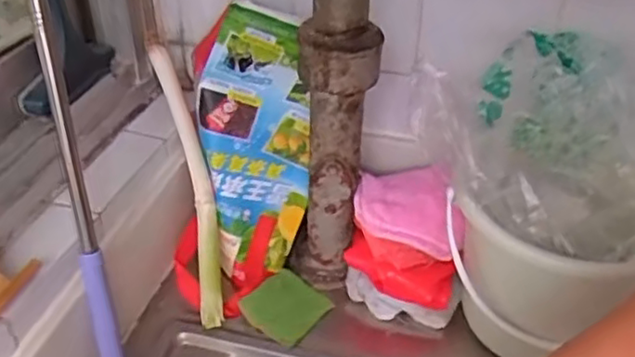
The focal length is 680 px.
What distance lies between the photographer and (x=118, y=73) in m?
0.84

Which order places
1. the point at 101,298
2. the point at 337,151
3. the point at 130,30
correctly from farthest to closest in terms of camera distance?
the point at 130,30
the point at 337,151
the point at 101,298

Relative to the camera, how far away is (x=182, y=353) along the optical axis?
2.469 feet

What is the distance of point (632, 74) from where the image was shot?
2.322 feet

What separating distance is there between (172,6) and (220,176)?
0.758 ft

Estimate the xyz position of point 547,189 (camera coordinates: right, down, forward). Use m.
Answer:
(0.227, 0.011, 0.669)

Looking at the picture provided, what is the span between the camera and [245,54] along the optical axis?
0.75 meters

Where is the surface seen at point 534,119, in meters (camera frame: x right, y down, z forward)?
(0.242, -0.066, 0.756)

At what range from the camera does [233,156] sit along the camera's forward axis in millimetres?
794

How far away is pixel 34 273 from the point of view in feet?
1.99

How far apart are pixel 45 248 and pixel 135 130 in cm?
20.4

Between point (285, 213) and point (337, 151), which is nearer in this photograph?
point (337, 151)

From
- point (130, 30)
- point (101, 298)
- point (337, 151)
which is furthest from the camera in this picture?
point (130, 30)

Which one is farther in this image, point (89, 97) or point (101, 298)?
point (89, 97)

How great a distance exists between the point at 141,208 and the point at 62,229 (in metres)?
0.10

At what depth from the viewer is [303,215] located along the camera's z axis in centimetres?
83.5

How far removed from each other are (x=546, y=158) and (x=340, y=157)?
0.23m

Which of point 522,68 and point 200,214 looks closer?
point 522,68

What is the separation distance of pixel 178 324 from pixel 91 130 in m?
0.24

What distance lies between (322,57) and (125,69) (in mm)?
309

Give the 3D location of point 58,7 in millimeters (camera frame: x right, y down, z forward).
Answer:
(-277, -182, 721)

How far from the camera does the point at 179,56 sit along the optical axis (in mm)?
920

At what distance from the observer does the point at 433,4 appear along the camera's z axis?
0.71 metres
